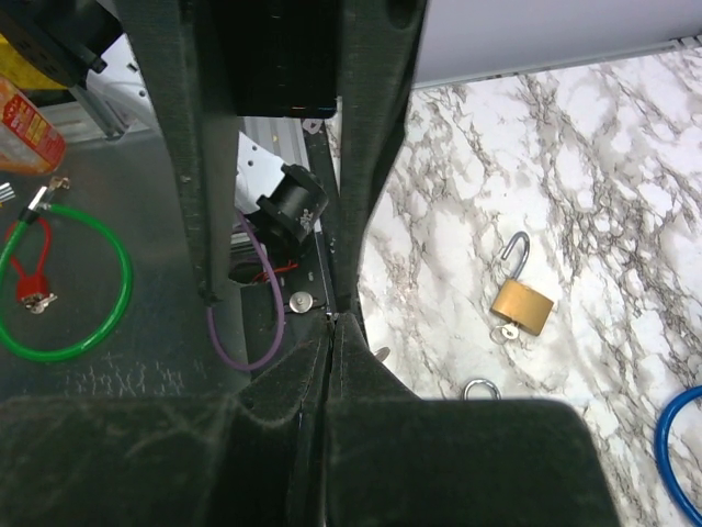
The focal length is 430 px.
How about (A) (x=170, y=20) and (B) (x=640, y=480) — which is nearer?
(A) (x=170, y=20)

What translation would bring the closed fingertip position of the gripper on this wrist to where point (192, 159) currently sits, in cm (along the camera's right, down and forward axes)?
(-3.6, -4.7, -3.8)

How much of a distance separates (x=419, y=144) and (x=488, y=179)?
119 millimetres

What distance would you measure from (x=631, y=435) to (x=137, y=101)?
64.2 centimetres

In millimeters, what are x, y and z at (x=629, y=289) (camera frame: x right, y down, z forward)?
(368, 31, 570)

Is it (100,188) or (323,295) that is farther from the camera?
(100,188)

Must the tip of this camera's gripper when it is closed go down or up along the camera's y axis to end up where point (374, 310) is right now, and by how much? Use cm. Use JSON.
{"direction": "down", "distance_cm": 3.9}

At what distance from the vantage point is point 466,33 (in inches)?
26.94

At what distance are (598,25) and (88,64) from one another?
0.774m

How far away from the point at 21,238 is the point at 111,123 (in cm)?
22.0

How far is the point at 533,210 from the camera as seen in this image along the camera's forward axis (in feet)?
2.030

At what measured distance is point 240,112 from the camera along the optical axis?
6.25 inches

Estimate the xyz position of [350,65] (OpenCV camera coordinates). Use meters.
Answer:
(-0.001, -0.050, 0.108)

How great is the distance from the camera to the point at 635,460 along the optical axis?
1.613ft

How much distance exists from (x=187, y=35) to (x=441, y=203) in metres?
0.550

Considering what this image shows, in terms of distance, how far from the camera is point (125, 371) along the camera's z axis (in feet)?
1.783

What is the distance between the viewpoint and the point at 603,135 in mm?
666

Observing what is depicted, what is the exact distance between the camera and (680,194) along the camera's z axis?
623 millimetres

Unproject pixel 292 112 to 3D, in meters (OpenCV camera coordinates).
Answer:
(-0.023, -0.058, 0.163)

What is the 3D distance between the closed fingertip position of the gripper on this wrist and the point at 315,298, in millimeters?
426

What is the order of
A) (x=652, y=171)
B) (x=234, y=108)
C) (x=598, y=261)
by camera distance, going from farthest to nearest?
(x=652, y=171) → (x=598, y=261) → (x=234, y=108)

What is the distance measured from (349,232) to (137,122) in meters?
0.714

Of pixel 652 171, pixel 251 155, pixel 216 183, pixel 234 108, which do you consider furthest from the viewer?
pixel 652 171

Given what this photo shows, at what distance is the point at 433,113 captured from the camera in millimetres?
690

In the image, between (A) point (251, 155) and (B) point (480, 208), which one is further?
(B) point (480, 208)

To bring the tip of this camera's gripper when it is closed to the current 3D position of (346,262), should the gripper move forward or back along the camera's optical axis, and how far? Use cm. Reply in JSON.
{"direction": "back", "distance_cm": 2.5}

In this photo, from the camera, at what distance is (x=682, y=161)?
25.38 inches
